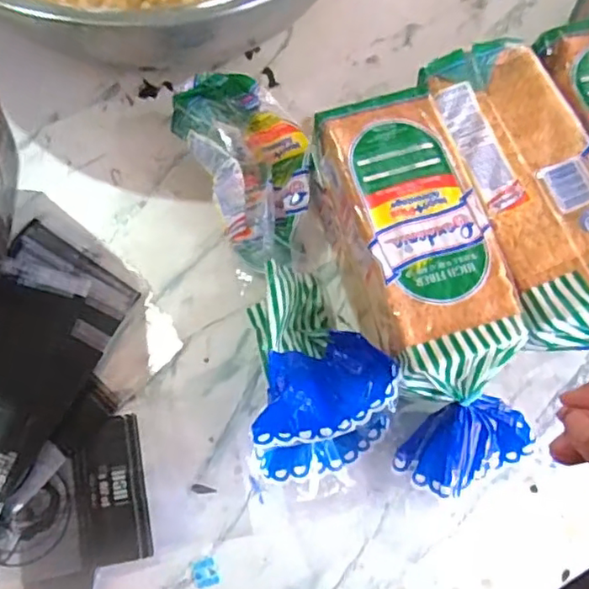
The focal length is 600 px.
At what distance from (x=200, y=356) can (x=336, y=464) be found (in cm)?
16.6

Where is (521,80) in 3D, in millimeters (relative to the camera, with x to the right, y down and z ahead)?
(208, -197, 566)

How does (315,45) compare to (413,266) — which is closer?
(413,266)

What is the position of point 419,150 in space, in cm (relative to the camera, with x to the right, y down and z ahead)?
(11.1, -12.8, 54.2)

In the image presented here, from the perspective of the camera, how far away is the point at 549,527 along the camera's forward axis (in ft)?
1.771

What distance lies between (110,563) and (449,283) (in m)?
0.374

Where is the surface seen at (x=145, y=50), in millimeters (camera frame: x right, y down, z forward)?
(-170, -277, 685)

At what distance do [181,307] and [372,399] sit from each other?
21.2 centimetres

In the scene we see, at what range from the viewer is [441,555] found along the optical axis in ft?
1.722

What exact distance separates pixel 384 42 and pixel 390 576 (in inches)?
22.79

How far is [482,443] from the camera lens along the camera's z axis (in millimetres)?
528

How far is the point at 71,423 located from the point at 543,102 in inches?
20.56

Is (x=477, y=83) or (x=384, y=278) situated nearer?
(x=384, y=278)

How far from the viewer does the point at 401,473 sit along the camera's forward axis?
20.77 inches

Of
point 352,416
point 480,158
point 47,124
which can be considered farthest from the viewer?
point 47,124

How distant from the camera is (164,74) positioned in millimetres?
684

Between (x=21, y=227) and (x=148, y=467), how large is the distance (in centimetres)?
27.3

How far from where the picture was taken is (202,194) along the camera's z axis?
625mm

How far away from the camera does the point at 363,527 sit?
528mm

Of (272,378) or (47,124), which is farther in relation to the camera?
(47,124)

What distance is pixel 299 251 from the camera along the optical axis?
1.877 ft

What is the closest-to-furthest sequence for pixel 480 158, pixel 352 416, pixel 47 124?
1. pixel 352 416
2. pixel 480 158
3. pixel 47 124

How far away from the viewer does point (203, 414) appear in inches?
21.91
